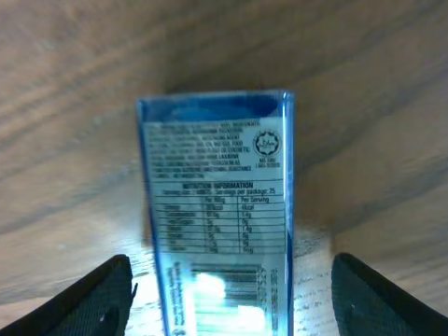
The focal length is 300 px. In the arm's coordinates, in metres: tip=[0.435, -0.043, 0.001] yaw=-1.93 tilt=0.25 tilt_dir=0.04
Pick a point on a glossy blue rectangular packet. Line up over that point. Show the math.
Glossy blue rectangular packet: at (216, 205)
Spot straight below the gripper: (227, 277)
Gap right in the image ≈ -0.001 m
Gap up in the image ≈ 0.028 m
Image right, in the arm's axes = (cos(yaw), sin(yaw)) = (cos(-1.93), sin(-1.93)) = (-0.352, -0.936)
Image up, in the arm's axes = (-sin(yaw), cos(yaw)) = (0.936, -0.352)
Move = gap right * image right + gap up * image up = -0.001 * (-0.352, -0.936) + 0.028 * (0.936, -0.352) = (0.027, -0.009) m
New position = tip + move = (0.435, -0.043) + (0.027, -0.009) = (0.462, -0.052) m
Distance to move = sqrt(0.027^2 + (-0.009)^2) = 0.028 m
Lined up already (within 0.02 m)? 0.028 >= 0.02, so no
